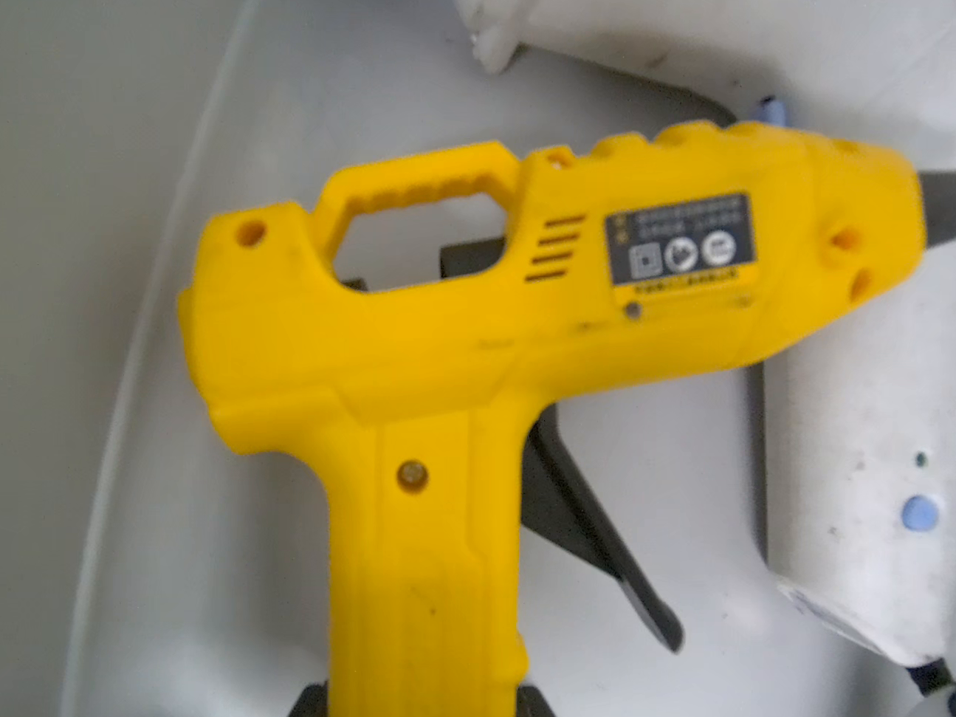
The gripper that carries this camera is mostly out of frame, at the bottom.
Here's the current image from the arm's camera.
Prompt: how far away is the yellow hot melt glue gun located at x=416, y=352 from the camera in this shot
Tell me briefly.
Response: Roughly 0.065 metres.

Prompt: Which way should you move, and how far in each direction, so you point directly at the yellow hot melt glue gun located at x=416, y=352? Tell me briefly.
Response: 0.000 metres left and 0.066 metres up, roughly.

